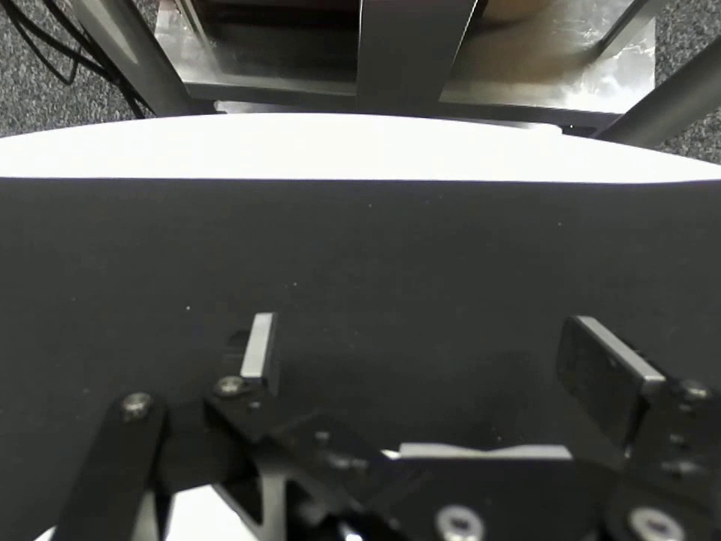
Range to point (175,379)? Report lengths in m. About 0.171 m
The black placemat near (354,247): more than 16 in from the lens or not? No
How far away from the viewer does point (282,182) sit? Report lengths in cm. About 18.2 cm
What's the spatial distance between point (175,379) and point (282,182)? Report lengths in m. About 0.078 m
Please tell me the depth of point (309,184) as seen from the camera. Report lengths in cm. About 18.2 cm
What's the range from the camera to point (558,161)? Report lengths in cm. About 18.7 cm
